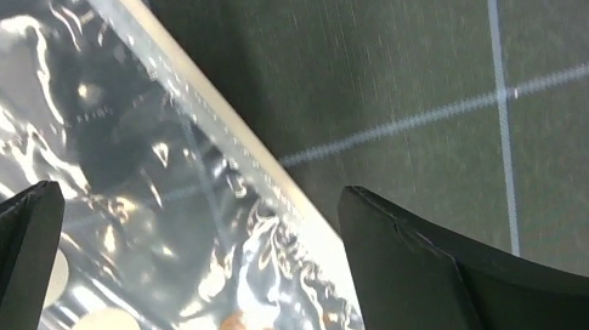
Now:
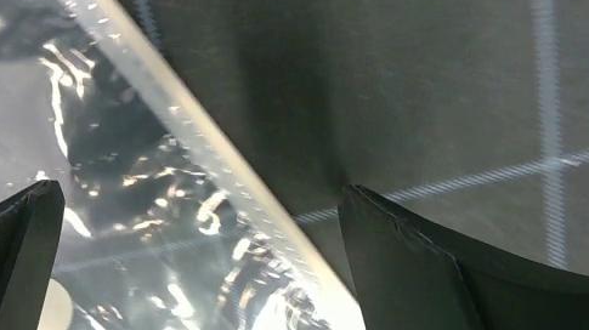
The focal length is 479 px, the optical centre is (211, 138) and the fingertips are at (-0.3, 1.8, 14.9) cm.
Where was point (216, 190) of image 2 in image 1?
[205, 138]
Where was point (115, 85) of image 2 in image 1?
[106, 40]
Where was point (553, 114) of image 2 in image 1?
[498, 50]
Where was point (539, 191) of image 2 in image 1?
[491, 121]
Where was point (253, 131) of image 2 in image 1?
[238, 78]
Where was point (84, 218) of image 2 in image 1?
[77, 175]
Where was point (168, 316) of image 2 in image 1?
[163, 268]
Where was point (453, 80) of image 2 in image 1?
[414, 22]
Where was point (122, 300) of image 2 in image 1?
[117, 255]
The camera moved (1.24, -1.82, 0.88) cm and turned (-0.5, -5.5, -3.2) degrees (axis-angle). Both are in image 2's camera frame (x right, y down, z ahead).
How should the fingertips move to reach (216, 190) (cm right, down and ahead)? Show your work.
Match in image 1: (205, 138)
Lens distortion: small
Corrected for the turn = (205, 138) rotated by (0.5, 5.5, 3.2) degrees = (251, 135)
Shift in y = 135 - 190 = -55 px
Pixels from centre = 135 - 138 = -3 px
Depth = (focal length * move down - pixels from centre * move ahead) / shift = (479 * (-1.82) - (-3) * 0.88) / (-55) = (-871.78 - (-2.64)) / (-55) = -869.14 / (-55) = 15.8 cm
Right of the camera = (x - centre x) * depth / focal length = (216 - 211) * 15.8 / 479 = 0.2 cm
Down from the camera = (y - centre y) * depth / focal length = (190 - 138) * 15.8 / 479 = 1.7 cm
Offset = (right, down, depth) - fingertips = (0.2, 1.7, 15.8) - (-0.3, 1.8, 14.9) = (0.5, -0.1, 0.9) cm
Between the fingers? maybe
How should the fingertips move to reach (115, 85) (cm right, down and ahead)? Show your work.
Match in image 1: (106, 40)
Lens distortion: small
Corrected for the turn = (106, 40) rotated by (0.5, 5.5, 3.2) degrees = (159, 33)
Shift in y = 33 - 85 = -52 px
Pixels from centre = 33 - 138 = -105 px
Depth = (focal length * move down - pixels from centre * move ahead) / shift = (479 * (-1.82) - (-105) * 0.88) / (-52) = (-871.78 - (-92.4)) / (-52) = -779.38 / (-52) = 15.0 cm
Right of the camera = (x - centre x) * depth / focal length = (115 - 211) * 15.0 / 479 = -3.0 cm
Down from the camera = (y - centre y) * depth / focal length = (85 - 138) * 15.0 / 479 = -1.7 cm
Offset = (right, down, depth) - fingertips = (-3.0, -1.7, 15.0) - (-0.3, 1.8, 14.9) = (-2.7, -3.5, 0.1) cm
Between the fingers? no
